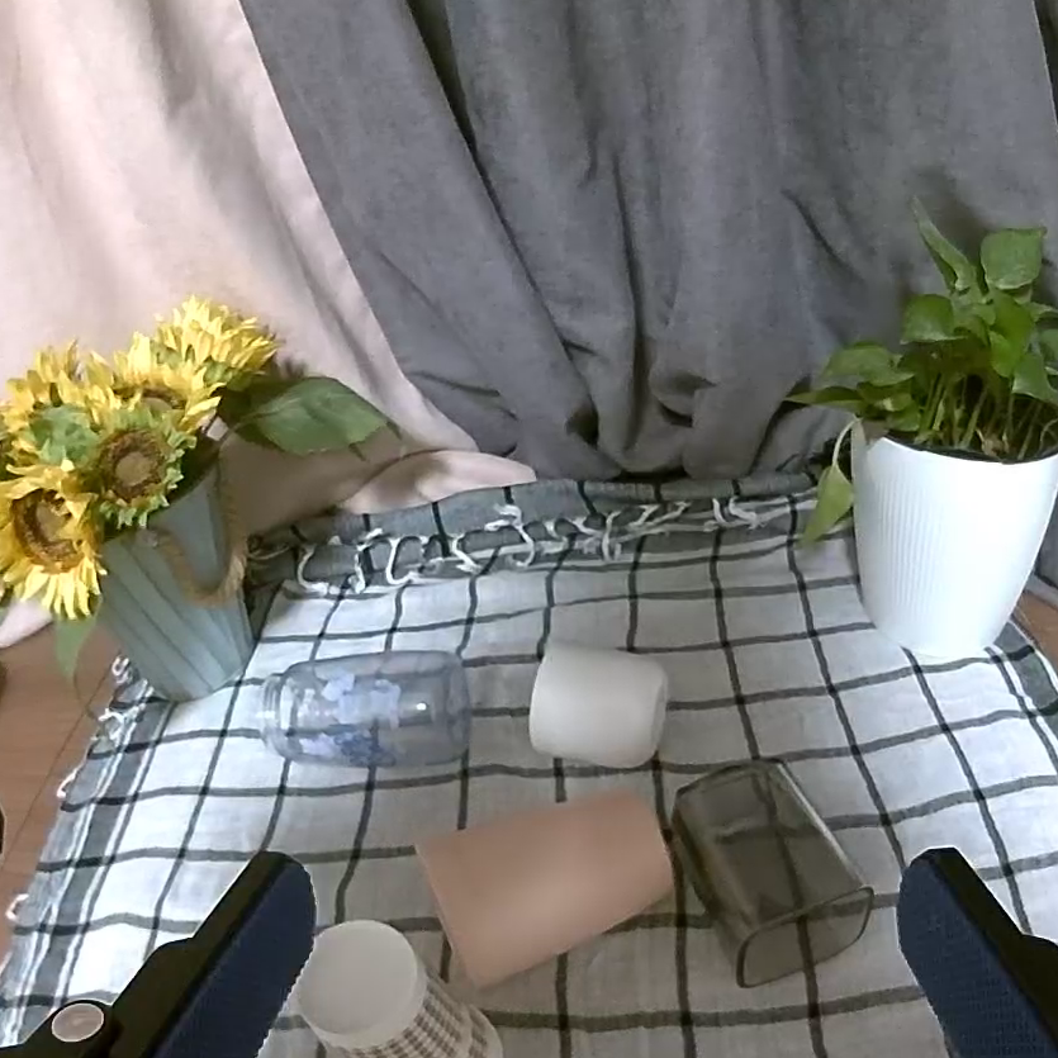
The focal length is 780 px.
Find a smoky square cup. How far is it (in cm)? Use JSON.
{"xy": [764, 869], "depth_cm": 32.4}
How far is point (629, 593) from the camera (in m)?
0.57
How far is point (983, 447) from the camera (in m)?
0.42
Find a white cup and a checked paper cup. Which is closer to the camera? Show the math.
White cup: pixel (598, 708), depth ≈ 41.5 cm
Checked paper cup: pixel (404, 1042), depth ≈ 24.9 cm
Depths: 24.9 < 41.5
Closer to the camera: checked paper cup
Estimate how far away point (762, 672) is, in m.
0.49
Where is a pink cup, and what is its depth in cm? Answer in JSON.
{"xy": [551, 885], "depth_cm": 32.4}
